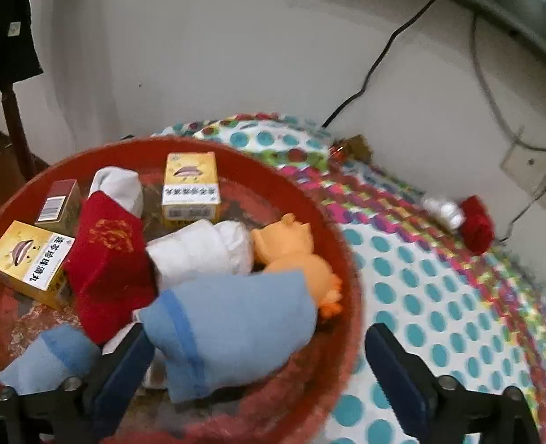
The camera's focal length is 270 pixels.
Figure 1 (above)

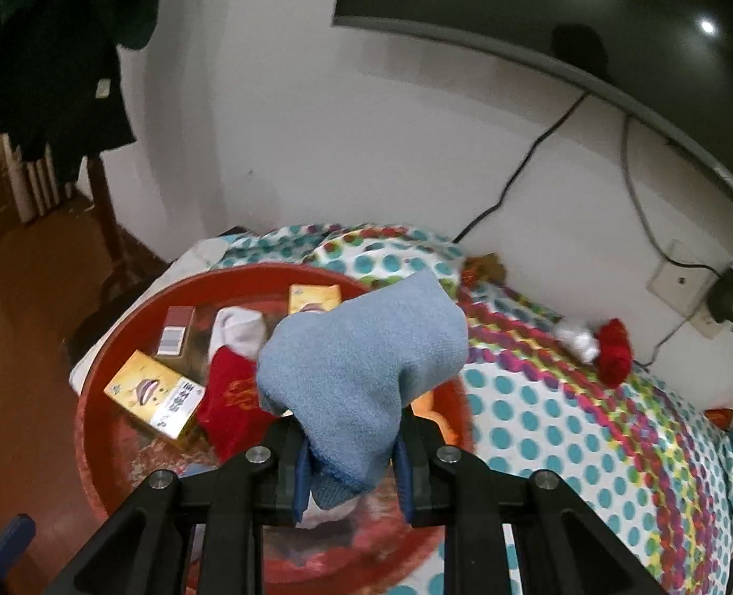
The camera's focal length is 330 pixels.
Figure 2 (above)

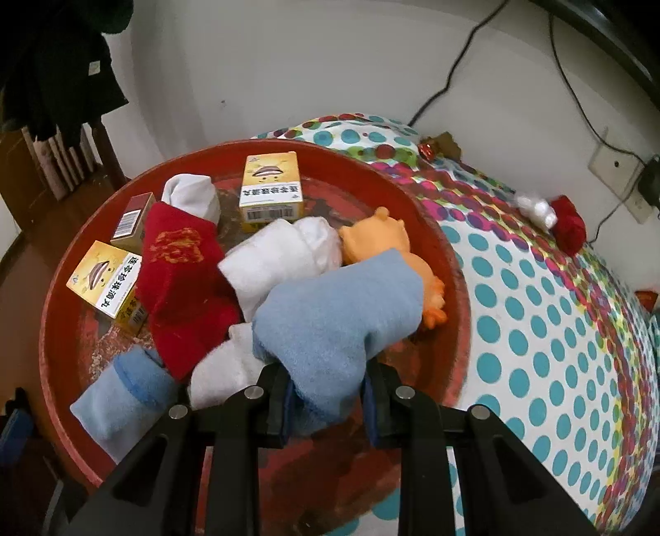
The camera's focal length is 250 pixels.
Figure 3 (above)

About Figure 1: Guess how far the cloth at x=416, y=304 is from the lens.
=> About 23.8 cm.
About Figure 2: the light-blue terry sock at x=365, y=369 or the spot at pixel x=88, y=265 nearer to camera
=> It's the light-blue terry sock at x=365, y=369.
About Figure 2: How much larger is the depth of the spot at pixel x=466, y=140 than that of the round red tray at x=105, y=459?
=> By about 22.6 cm.
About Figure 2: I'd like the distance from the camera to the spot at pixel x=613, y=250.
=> I'd estimate 35.4 cm.
